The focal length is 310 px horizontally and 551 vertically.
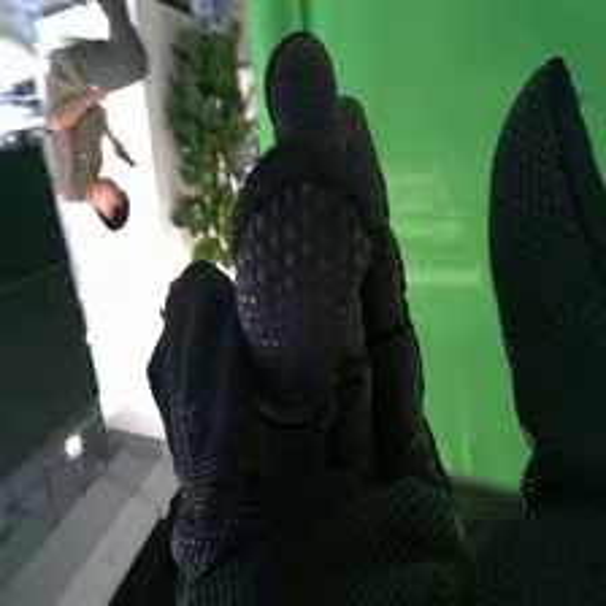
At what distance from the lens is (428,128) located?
113.1cm

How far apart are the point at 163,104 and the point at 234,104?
602 mm

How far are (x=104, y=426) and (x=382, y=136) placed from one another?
11.248 ft

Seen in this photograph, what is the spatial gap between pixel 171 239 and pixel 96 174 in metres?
0.72

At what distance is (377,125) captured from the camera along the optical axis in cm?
120.6

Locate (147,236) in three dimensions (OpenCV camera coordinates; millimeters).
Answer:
(-1427, -325, 2736)

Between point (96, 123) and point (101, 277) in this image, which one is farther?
point (101, 277)

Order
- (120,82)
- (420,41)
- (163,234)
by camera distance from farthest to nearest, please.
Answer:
(163,234)
(120,82)
(420,41)

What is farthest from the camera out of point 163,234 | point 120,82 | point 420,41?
point 163,234

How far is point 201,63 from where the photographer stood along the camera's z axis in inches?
104.64

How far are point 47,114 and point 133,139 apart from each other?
806mm

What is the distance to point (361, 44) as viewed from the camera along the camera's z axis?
1.18 m

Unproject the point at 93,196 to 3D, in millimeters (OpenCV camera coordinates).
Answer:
(-1528, -423, 2175)

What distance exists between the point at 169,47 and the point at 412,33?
7.659ft

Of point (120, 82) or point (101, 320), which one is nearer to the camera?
point (120, 82)

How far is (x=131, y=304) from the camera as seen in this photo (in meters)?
2.89

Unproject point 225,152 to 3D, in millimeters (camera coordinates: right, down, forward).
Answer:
(-741, -771, 2821)

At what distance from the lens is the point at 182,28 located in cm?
266.5

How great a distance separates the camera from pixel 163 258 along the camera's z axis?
2.77 meters

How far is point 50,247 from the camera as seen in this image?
653 millimetres

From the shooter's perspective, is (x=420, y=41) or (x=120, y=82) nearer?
(x=420, y=41)

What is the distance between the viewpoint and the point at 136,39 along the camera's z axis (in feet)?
6.56

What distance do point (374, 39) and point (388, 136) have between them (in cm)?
20.9
